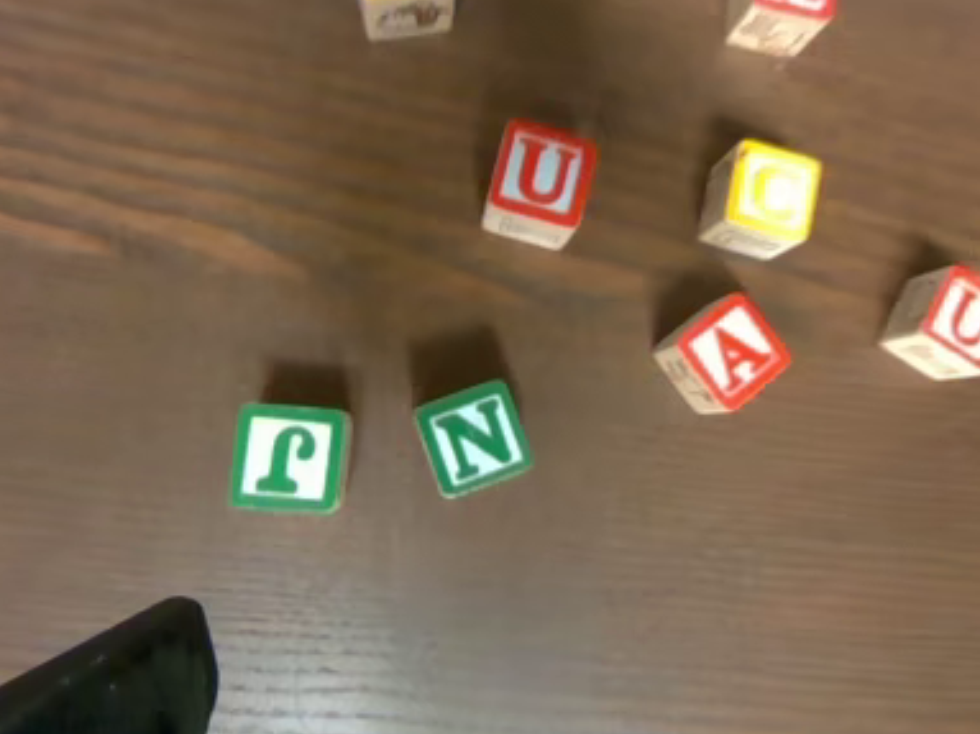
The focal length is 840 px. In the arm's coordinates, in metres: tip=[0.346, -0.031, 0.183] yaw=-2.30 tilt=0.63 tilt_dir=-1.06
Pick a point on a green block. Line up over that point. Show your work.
Green block: pixel (479, 453)
Going straight down, the gripper lands at: (469, 527)
Error right in the picture ≈ 0.000 m
Error up in the picture ≈ 0.024 m
Picture right, in the arm's axes = (cos(yaw), sin(yaw)) = (cos(-2.30), sin(-2.30)) = (-0.666, -0.746)
Picture up, in the arm's axes = (-sin(yaw), cos(yaw)) = (0.746, -0.666)
Move = error right × picture right + error up × picture up = 0.000 × (-0.666, -0.746) + 0.024 × (0.746, -0.666) = (0.018, -0.016) m
Target = tip + move = (0.346, -0.031) + (0.018, -0.016) = (0.364, -0.047) m
Length of the move = √(0.018² + (-0.016)²) = 0.024 m
Already lined up (within 0.02 m)? 0.024 ≥ 0.02, so no
